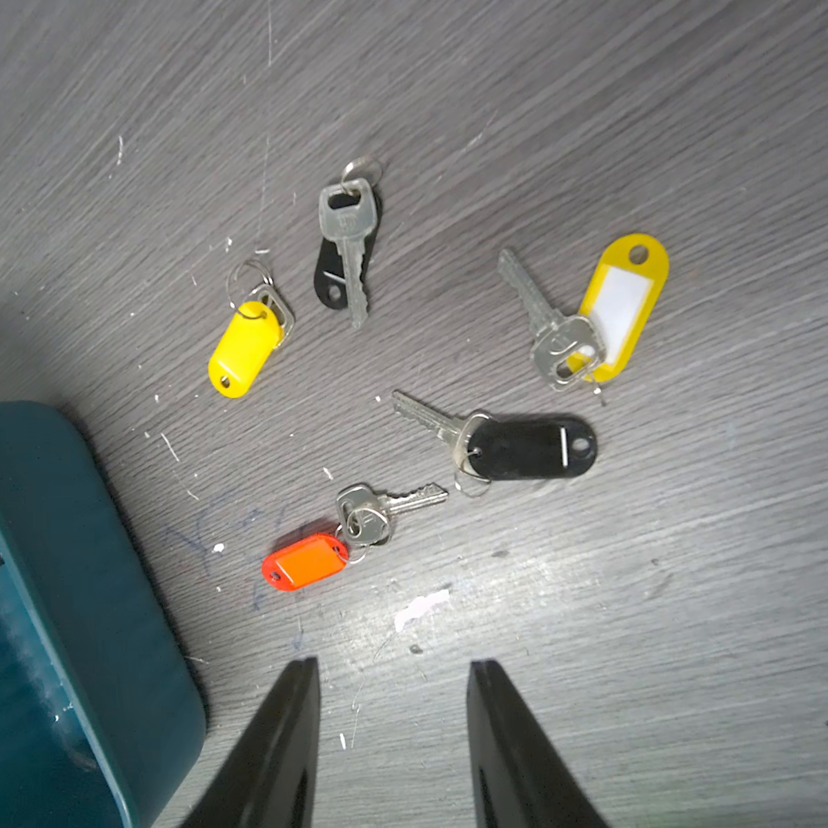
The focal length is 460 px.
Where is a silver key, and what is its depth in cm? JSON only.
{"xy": [566, 334], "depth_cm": 17.2}
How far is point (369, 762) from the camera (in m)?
0.25
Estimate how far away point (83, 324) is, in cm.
25.8
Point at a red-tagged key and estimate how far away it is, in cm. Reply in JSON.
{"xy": [312, 559], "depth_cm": 22.7}
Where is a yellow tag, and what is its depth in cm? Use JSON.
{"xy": [616, 306], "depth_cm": 16.4}
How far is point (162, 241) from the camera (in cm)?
22.9
